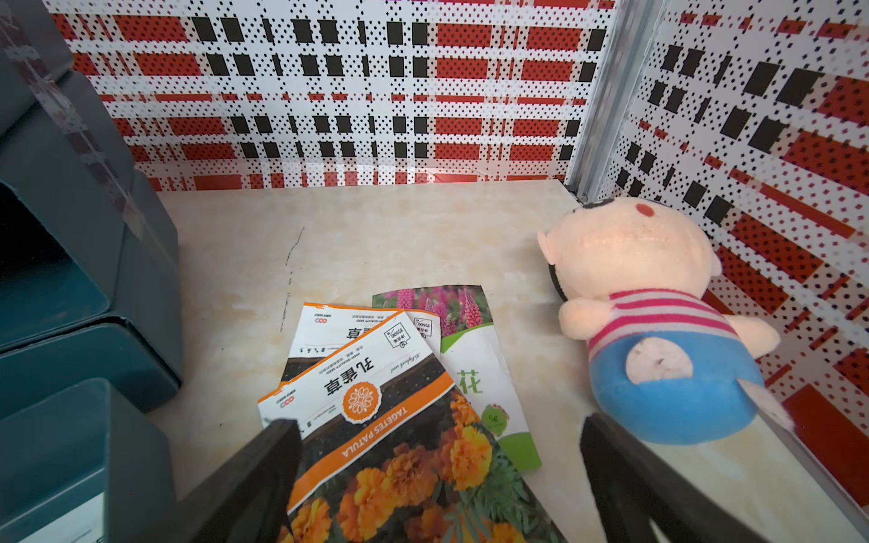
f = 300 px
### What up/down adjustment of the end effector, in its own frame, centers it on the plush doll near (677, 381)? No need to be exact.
Down: 0.03 meters.

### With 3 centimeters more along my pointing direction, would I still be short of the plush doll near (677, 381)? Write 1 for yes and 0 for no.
1

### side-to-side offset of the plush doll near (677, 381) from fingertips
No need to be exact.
Right: 0.13 meters.

